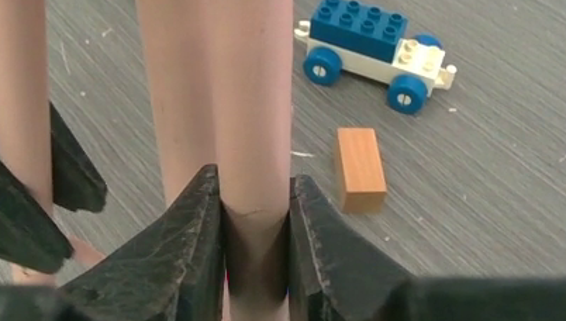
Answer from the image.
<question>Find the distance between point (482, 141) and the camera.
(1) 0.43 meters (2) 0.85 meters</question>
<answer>1</answer>
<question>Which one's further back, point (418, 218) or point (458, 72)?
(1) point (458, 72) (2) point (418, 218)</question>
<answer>1</answer>
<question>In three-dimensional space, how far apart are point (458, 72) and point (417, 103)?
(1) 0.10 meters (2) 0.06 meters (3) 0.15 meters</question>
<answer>2</answer>
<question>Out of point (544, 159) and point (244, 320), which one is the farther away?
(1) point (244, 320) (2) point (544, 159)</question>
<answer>2</answer>
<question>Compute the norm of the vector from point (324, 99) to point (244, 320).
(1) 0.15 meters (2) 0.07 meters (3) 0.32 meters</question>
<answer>3</answer>
